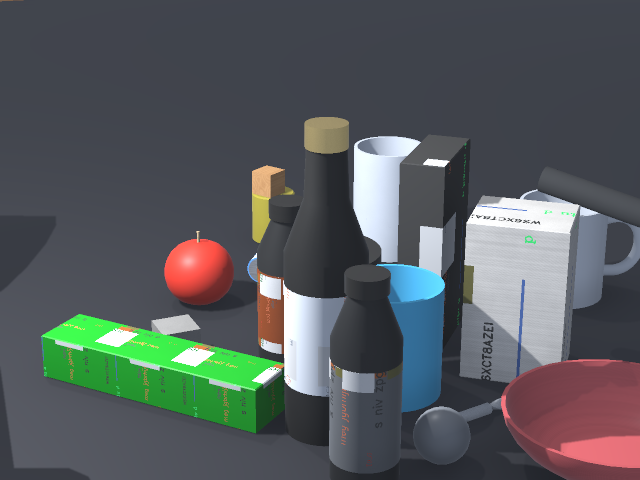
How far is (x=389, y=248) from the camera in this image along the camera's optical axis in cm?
127.8

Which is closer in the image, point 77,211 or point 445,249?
point 445,249

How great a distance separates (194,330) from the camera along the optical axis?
106.2 cm

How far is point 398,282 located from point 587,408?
174 millimetres

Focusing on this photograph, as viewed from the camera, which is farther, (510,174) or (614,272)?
(510,174)

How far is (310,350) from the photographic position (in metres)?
0.93

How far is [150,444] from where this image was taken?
3.127 feet

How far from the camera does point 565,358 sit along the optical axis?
1.06 meters

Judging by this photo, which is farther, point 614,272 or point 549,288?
point 614,272

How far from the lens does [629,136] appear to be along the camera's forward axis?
1689 millimetres

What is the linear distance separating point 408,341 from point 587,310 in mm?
262

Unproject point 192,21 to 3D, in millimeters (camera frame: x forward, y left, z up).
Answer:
(2360, 226, 388)

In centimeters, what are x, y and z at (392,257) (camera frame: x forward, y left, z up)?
(128.2, -7.0, -1.7)

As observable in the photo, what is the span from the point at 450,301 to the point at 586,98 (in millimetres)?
844

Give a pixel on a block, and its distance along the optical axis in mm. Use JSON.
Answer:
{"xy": [268, 181], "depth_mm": 1302}

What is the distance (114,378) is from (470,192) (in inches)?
23.13

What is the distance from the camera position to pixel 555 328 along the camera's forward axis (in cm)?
101.6

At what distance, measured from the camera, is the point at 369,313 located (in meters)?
0.86
